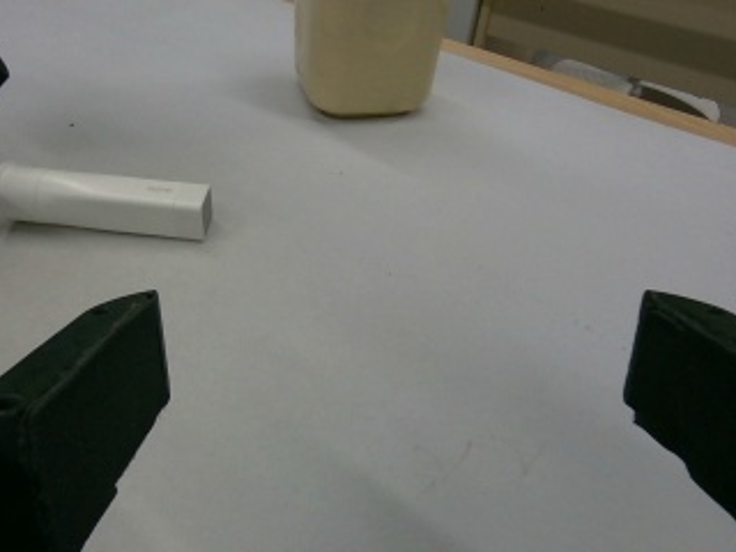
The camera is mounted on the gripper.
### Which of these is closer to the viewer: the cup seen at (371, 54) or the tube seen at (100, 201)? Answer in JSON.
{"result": "tube"}

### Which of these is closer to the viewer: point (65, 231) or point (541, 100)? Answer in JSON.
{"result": "point (65, 231)"}

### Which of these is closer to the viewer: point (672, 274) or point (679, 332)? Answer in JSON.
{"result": "point (679, 332)"}

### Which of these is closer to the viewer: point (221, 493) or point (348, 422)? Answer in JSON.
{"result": "point (221, 493)"}

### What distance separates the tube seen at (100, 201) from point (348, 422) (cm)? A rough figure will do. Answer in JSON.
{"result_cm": 14}

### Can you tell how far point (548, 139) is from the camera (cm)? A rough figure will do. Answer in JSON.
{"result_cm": 33}

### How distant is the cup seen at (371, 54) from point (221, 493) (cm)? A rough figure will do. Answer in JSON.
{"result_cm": 24}

